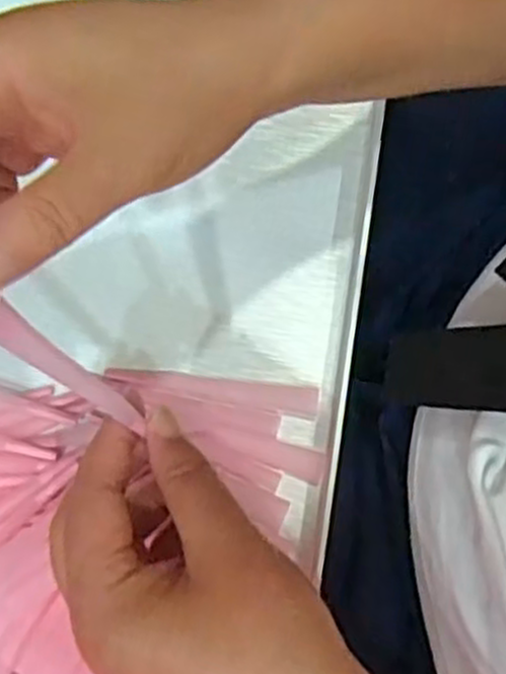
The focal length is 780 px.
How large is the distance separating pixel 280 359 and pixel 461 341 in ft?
0.39

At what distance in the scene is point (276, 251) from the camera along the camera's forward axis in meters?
0.41

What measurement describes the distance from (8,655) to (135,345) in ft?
0.50

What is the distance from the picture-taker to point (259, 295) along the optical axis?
40.6cm

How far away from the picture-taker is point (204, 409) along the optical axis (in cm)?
39.6

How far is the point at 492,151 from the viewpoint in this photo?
39.5 cm

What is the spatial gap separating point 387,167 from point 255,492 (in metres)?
0.18

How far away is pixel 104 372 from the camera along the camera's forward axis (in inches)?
16.07

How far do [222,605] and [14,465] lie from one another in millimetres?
176

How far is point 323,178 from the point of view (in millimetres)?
412

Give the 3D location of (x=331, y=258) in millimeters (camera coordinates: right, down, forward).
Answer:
(40, -42, 405)

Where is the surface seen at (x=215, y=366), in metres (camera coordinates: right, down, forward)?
(-0.020, 0.014, 0.405)

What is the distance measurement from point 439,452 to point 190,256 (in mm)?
157

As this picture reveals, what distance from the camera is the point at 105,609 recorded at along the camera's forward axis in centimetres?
26.1

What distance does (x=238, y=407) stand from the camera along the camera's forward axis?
15.65 inches

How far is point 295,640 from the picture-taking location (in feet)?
0.84

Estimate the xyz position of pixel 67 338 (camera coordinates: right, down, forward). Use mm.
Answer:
(-99, -1, 414)
